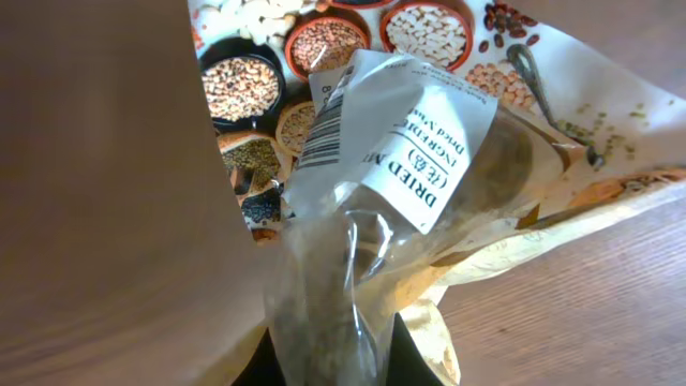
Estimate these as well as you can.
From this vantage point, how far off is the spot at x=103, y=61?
15.2 cm or so.
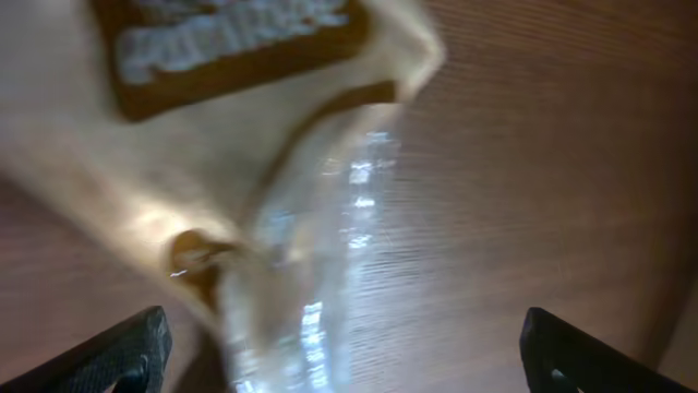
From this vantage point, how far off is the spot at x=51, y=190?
11.2 cm or so.
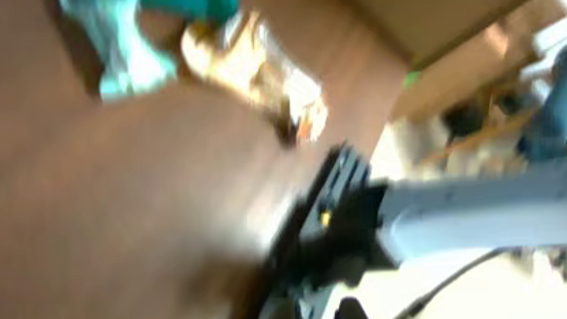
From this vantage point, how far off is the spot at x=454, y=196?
38.4 cm or so.
